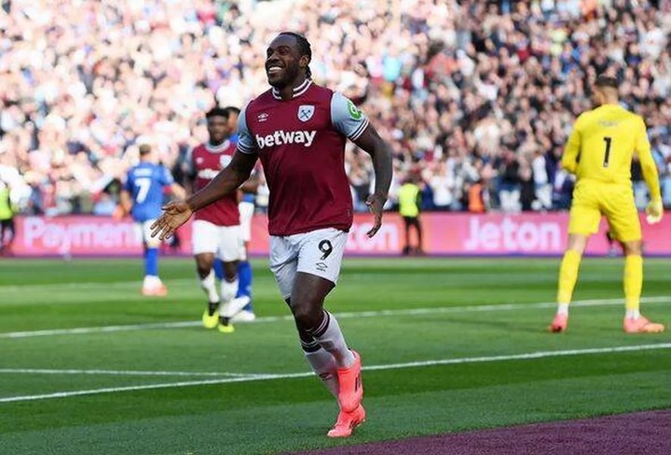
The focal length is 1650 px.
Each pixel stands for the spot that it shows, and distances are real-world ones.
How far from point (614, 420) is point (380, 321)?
29.5 feet

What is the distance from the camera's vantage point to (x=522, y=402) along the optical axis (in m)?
10.8

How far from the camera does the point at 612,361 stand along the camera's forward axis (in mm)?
13578

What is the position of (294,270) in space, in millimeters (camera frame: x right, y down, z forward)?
(-238, 249, 9469)

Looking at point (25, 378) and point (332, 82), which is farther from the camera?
point (332, 82)

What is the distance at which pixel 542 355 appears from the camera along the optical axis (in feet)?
46.3

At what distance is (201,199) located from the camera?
31.8 ft

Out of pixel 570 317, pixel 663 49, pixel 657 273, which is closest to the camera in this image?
pixel 570 317

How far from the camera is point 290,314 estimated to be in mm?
19922

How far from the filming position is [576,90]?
38.6 meters

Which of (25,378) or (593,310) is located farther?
(593,310)

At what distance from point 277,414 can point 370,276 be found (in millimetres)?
19536

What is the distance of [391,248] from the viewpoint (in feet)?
135

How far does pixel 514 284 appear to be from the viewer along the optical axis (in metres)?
26.3

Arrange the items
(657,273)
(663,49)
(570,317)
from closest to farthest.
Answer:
(570,317) → (657,273) → (663,49)

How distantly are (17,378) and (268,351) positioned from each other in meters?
2.79

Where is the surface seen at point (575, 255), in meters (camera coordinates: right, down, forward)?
(2.37, 0.28, 16.23)

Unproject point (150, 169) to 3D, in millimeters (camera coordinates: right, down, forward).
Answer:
(-2843, -895, 25312)

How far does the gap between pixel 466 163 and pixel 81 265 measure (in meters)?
9.70

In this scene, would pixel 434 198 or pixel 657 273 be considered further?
pixel 434 198

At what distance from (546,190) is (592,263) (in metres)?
4.64

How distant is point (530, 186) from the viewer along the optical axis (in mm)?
38469

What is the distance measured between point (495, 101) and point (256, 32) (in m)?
7.98
